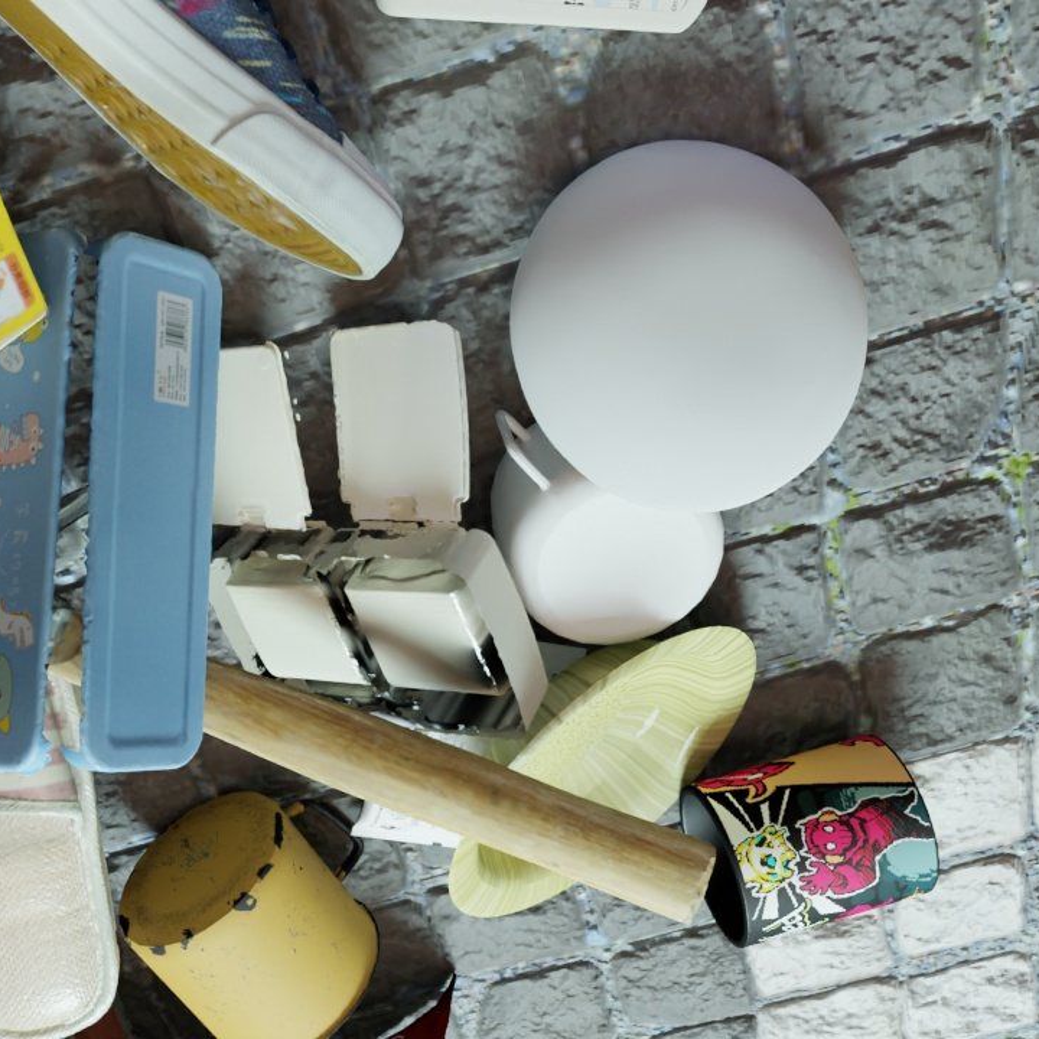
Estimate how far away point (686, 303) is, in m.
0.49
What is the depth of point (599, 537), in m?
0.54
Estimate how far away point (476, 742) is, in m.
0.65
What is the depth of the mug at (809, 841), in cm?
68.1
